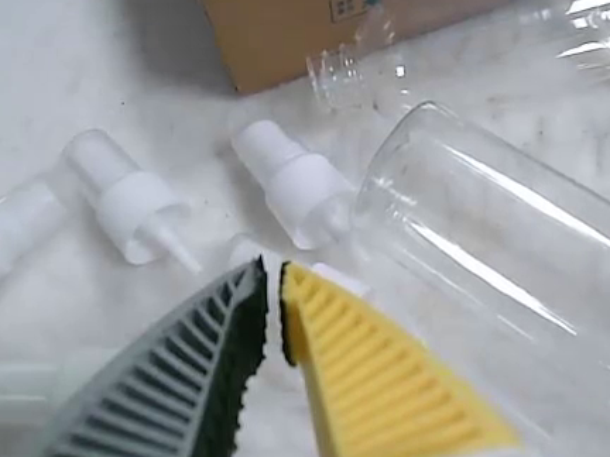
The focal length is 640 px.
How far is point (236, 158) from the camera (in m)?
0.185
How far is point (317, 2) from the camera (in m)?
0.163
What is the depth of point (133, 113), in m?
0.192
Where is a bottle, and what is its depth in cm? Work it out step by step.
Position in the image: (595, 309)
Endpoints: (502, 384), (607, 202)
Size in the image = √((607 − 502)² + (384 − 202)²) = 210 px
Physical size ≈ 5.6 cm
Depth = focal length × physical size / size in the image = 640 × 5.6 / 210 = 17.1 cm
